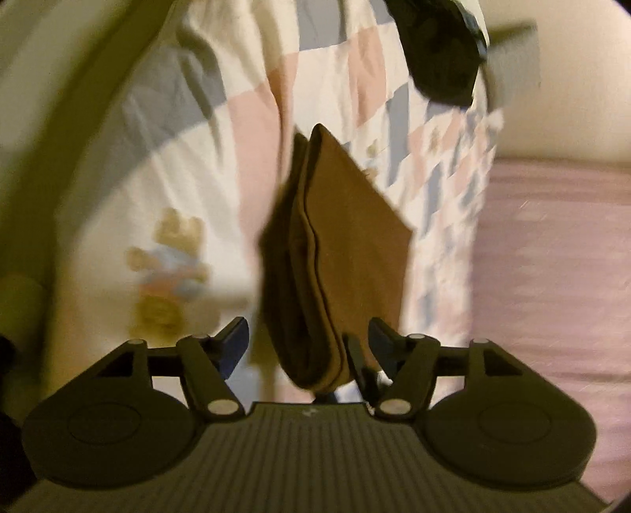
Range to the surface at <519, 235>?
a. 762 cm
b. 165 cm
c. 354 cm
b. 165 cm
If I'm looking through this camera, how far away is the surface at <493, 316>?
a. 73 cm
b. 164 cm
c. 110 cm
b. 164 cm
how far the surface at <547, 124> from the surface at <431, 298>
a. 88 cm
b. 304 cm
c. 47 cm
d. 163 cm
d. 163 cm
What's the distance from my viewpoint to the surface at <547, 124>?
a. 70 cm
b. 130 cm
b. 130 cm
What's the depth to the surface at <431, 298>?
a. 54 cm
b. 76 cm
b. 76 cm
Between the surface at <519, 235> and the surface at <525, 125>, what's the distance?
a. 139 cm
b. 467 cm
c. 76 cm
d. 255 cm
c. 76 cm
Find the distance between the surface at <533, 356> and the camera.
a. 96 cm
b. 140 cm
b. 140 cm
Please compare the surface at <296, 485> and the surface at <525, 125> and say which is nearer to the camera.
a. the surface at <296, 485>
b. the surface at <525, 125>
a. the surface at <296, 485>
